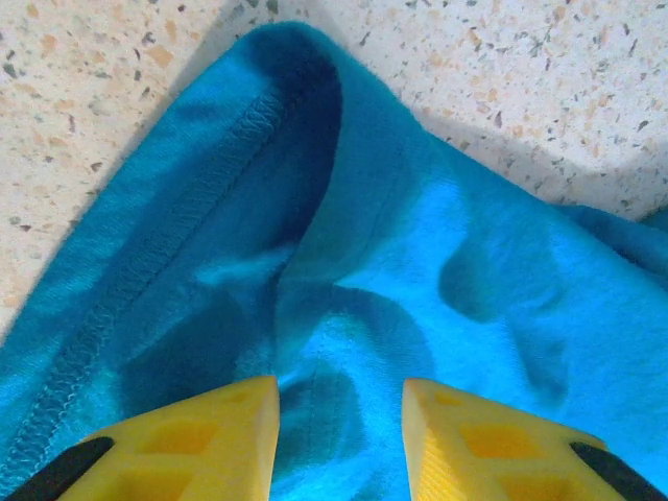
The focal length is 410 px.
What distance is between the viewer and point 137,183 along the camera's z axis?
83mm

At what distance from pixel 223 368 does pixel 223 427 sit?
0.03 metres

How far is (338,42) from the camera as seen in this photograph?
0.298ft

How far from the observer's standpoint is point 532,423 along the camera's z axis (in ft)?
0.22

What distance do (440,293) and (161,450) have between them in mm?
70

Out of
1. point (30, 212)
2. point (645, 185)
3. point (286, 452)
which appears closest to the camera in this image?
point (30, 212)

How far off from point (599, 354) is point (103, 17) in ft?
0.49

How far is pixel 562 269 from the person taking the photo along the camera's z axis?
111 millimetres

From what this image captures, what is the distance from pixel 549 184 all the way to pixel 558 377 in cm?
5.8

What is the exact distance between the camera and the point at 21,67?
7.3 cm

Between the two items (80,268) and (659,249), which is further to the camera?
(659,249)

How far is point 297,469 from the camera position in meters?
0.10

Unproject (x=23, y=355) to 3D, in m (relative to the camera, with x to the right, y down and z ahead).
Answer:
(-0.065, 0.022, 0.084)

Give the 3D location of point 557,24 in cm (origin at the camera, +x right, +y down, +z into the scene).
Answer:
(6.1, -6.1, 10.9)

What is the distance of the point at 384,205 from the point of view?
3.55 inches

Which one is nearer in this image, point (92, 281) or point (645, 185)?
point (92, 281)

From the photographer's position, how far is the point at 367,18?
0.301 feet

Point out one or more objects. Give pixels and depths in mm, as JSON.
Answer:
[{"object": "stitched hem", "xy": [136, 261], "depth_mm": 86}]
